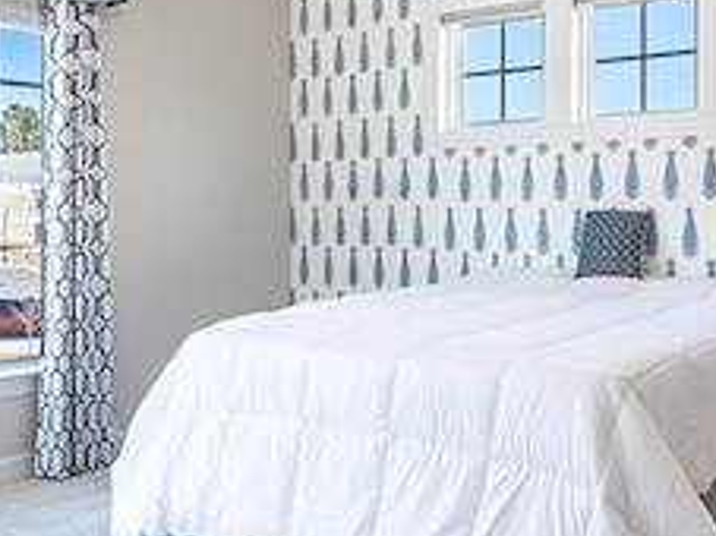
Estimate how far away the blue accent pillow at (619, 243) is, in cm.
407.4
